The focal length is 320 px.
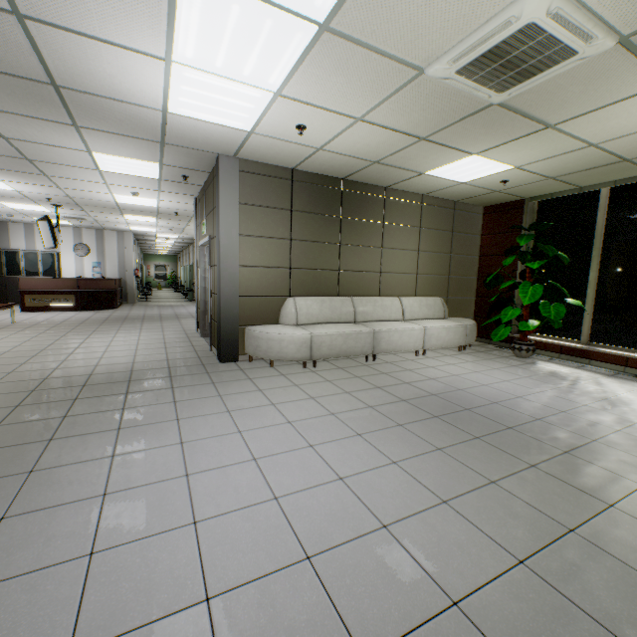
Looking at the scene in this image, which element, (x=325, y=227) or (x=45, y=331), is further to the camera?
(x=45, y=331)

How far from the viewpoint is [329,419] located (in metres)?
3.30

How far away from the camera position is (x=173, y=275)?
31609 millimetres

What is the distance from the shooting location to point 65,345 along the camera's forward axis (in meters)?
6.17

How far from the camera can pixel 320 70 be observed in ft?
9.33

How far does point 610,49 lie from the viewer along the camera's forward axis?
8.16ft

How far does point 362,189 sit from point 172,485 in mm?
5673

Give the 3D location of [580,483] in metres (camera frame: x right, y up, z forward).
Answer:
(1.94, -1.22, 2.36)

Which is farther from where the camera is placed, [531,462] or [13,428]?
[13,428]

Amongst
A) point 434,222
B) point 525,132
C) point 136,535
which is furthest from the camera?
point 434,222

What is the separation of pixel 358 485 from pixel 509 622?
3.42 ft

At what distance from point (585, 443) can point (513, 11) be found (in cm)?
353

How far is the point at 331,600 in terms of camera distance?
1.44 m

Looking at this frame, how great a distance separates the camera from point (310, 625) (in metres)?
1.34

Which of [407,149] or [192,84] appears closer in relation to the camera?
[192,84]

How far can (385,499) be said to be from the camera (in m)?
2.12

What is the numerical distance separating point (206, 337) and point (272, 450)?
17.2ft

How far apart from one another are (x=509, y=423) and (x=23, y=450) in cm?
444

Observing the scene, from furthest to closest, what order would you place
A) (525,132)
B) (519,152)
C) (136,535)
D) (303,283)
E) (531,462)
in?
(303,283) > (519,152) > (525,132) > (531,462) > (136,535)

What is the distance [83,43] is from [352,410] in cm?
411

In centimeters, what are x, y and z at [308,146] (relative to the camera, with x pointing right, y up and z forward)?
(-15, 244, 453)

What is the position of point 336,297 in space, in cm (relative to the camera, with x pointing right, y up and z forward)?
(35, 41, 609)

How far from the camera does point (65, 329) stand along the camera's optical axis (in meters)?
7.82
